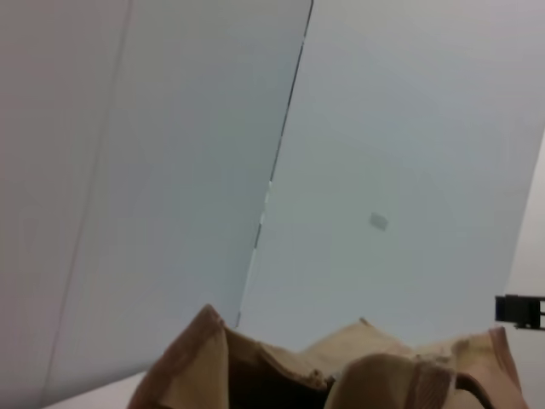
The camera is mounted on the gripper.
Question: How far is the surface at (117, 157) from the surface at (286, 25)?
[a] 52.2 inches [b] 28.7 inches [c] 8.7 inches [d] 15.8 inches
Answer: d

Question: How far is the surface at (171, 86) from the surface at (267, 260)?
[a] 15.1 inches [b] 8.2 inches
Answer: a

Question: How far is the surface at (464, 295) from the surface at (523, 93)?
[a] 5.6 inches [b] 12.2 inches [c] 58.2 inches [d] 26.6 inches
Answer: b

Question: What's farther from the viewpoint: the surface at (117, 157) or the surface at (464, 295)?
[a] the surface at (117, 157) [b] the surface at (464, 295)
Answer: b

